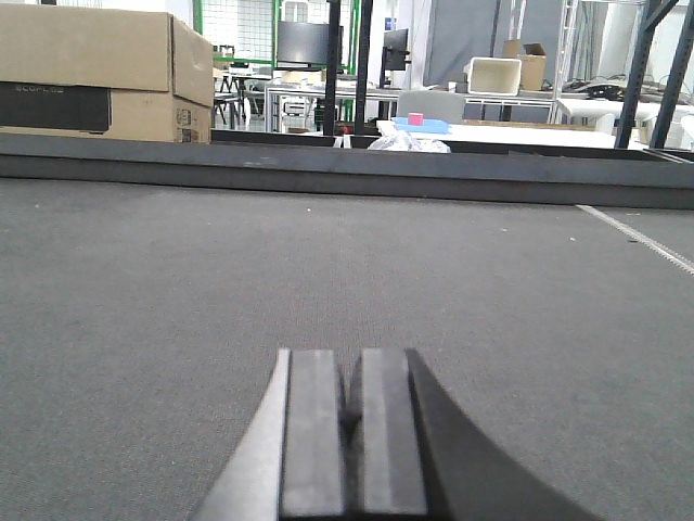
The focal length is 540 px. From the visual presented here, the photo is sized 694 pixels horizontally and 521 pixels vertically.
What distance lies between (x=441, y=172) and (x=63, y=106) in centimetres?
67.9

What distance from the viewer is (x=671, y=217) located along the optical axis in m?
0.886

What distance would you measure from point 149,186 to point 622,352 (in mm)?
797

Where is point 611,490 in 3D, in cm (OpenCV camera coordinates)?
(15.3, 14.3, 31.3)

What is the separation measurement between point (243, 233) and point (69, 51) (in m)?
0.493

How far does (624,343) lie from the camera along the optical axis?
480 millimetres

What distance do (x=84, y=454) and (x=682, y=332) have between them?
1.657 feet

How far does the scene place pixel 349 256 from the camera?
658 mm

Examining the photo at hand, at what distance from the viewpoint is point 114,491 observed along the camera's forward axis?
0.294 m

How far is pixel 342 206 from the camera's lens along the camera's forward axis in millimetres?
877

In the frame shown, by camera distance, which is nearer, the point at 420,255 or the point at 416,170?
the point at 420,255

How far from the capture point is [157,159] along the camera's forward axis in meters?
0.947

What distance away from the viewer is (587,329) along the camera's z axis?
0.502 m

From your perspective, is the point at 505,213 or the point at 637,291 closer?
the point at 637,291

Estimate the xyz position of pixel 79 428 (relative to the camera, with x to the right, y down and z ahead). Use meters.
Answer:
(-0.168, 0.117, 0.342)

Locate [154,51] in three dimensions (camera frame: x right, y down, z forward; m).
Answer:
(-0.326, -0.326, 0.921)

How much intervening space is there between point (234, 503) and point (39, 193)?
95.6cm

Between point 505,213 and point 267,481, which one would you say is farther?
point 505,213

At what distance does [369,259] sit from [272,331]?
0.208 meters

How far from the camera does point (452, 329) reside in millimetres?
491

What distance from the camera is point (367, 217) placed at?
823 millimetres

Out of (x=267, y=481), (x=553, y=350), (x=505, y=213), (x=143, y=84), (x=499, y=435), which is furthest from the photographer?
(x=143, y=84)

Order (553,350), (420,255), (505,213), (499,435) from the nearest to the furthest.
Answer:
(499,435) < (553,350) < (420,255) < (505,213)
